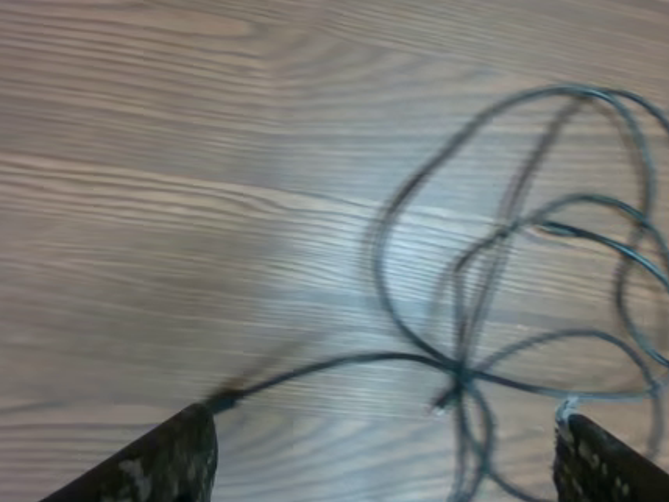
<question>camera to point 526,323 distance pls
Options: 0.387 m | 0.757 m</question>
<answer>0.387 m</answer>
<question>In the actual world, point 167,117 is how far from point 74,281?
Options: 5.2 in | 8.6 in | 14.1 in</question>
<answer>5.2 in</answer>
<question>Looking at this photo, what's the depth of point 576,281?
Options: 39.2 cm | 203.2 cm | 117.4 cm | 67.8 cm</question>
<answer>39.2 cm</answer>
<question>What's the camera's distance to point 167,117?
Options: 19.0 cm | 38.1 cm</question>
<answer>38.1 cm</answer>
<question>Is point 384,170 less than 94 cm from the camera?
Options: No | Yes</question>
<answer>Yes</answer>
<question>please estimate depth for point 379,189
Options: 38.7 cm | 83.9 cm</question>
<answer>38.7 cm</answer>
